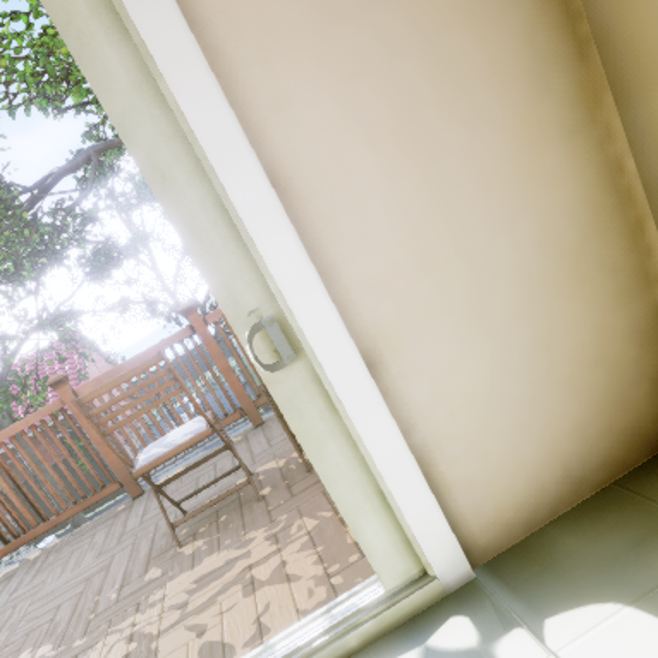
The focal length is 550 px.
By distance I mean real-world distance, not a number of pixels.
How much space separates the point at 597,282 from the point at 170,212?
1131 mm

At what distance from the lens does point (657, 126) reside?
4.76 feet

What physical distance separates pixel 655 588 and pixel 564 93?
1.22 m

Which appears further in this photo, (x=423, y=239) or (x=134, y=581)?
(x=134, y=581)

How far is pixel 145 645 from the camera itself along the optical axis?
6.56 feet

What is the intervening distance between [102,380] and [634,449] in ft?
11.8

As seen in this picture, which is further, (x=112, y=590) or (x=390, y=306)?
(x=112, y=590)

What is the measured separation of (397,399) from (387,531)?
0.37 meters

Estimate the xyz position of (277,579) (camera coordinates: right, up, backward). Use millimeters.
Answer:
(-199, -971, -1988)

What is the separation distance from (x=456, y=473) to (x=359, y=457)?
29 cm

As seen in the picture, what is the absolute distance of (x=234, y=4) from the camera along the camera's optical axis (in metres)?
1.33

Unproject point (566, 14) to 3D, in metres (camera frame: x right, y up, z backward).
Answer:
(0.58, 0.75, -1.50)

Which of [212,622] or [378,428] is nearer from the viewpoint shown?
[378,428]

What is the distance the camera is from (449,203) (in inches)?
57.2

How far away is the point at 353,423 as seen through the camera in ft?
4.57

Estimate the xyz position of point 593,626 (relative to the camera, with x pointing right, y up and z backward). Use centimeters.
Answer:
(60, -67, -115)

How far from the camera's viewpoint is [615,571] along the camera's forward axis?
1.27 metres

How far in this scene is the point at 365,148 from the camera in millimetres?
1402

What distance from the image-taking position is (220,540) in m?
2.60

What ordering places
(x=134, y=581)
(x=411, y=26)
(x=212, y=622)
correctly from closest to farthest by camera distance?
(x=411, y=26) < (x=212, y=622) < (x=134, y=581)

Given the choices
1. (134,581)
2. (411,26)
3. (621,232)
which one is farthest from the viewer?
(134,581)

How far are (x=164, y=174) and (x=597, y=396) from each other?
129 cm

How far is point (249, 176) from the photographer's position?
4.31 feet
